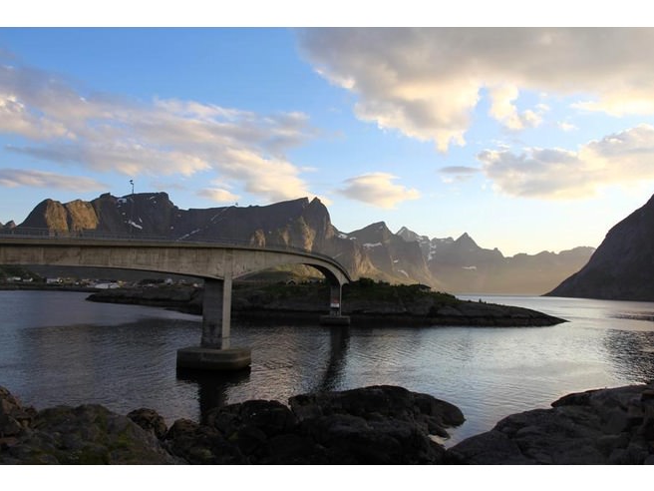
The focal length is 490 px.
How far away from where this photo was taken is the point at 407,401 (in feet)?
96.5

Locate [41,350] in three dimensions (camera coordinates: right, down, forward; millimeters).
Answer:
(-31269, 11521, 53150)

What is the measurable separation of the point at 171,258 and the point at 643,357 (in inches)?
2311

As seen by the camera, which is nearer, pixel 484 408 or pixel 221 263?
pixel 484 408

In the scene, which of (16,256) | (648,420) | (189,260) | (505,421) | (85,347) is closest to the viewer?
(648,420)

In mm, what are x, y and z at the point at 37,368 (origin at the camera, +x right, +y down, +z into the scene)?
(-25704, 10932, 43088)

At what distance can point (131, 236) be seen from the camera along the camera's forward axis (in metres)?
41.6

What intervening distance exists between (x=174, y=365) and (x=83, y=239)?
1664 centimetres

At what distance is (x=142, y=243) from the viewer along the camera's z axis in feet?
130

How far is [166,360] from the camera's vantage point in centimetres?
4906

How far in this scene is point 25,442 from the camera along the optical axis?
18.1 metres

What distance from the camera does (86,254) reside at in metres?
35.8

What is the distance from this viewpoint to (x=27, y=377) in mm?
38995

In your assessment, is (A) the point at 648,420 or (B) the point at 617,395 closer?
(A) the point at 648,420

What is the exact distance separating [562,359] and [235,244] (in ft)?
136

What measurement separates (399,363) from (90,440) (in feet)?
123

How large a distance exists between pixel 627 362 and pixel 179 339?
185ft

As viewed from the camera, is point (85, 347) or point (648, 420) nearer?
point (648, 420)

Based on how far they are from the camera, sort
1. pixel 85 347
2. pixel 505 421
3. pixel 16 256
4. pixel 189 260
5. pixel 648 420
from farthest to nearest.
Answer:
pixel 85 347, pixel 189 260, pixel 16 256, pixel 505 421, pixel 648 420

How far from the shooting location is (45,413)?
22.1 m

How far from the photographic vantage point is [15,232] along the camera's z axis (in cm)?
3459

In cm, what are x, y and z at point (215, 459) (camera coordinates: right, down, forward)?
(-478, 919, 2086)

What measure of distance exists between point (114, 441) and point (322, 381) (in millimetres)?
24783
